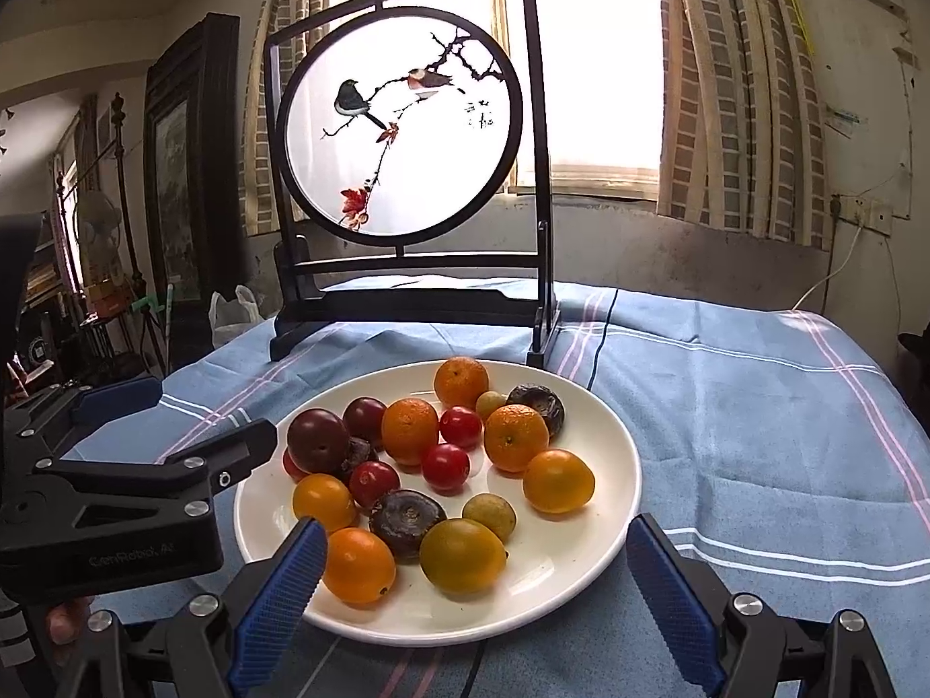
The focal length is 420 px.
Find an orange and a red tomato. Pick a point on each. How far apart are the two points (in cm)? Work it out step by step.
Orange: at (514, 433), depth ≈ 25.7 cm
Red tomato: at (447, 466), depth ≈ 25.3 cm
Difference across the image ≈ 4.6 cm
Depth difference = 25.7 − 25.3 = 0.4 cm
Total distance = √(difference across the image² + depth difference²) = √(4.6² + 0.4²) = 4.6 cm
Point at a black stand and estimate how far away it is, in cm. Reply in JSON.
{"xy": [308, 308], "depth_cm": 53.1}
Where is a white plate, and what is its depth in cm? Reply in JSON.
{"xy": [555, 558], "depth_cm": 20.9}
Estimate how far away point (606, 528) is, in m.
0.209
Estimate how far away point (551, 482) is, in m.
0.227
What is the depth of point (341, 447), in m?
0.241
